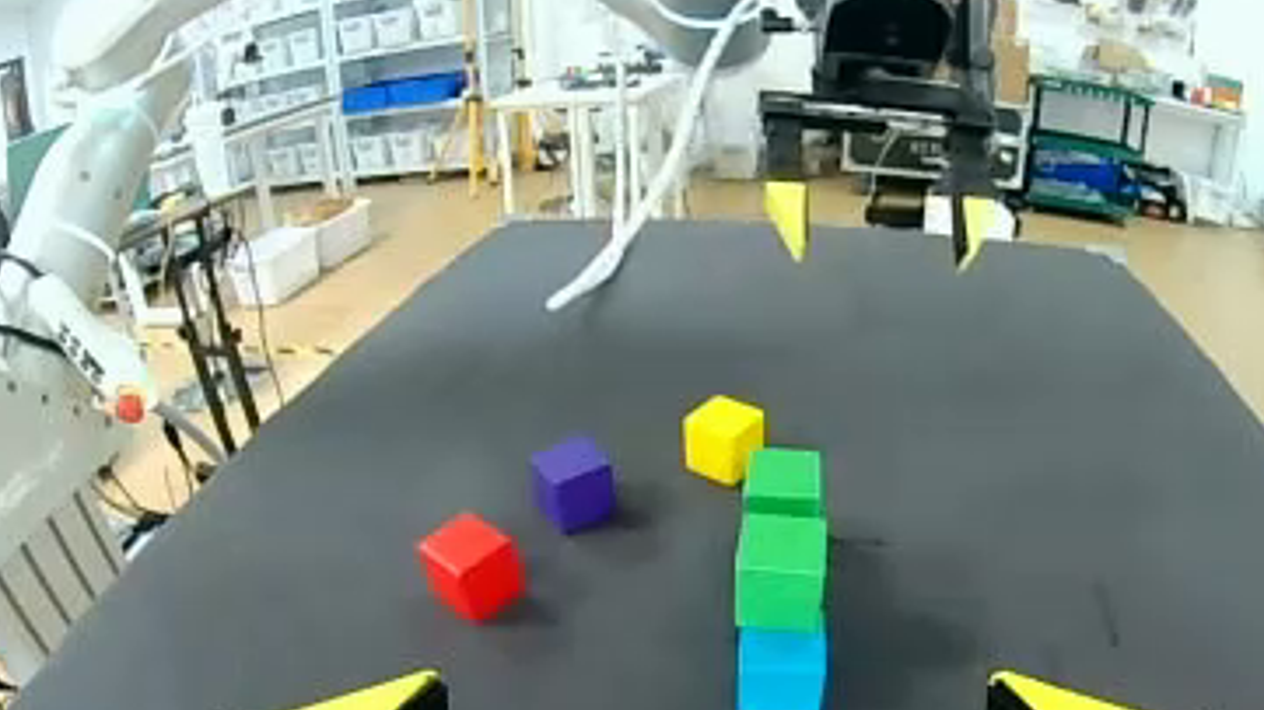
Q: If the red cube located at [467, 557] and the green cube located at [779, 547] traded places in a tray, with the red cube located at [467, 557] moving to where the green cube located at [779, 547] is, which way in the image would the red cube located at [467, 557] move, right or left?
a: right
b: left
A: a
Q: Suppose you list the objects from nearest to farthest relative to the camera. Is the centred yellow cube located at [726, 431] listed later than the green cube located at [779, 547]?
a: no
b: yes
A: b
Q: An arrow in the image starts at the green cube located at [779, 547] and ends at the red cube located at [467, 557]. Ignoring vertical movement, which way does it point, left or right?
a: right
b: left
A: b
